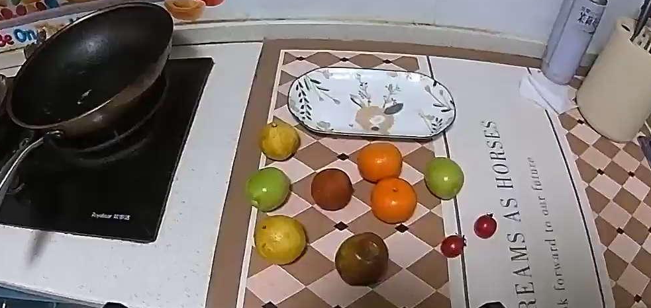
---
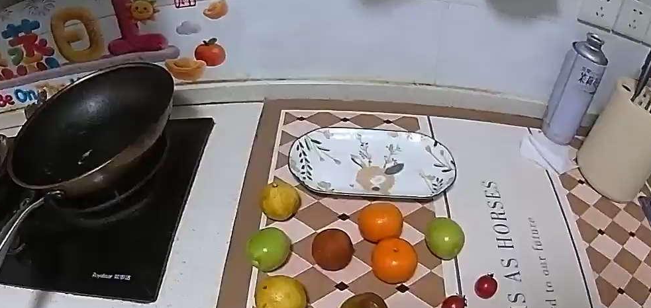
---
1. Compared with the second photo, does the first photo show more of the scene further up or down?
down
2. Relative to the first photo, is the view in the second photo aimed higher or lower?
higher
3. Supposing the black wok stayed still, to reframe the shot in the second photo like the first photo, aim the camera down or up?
down
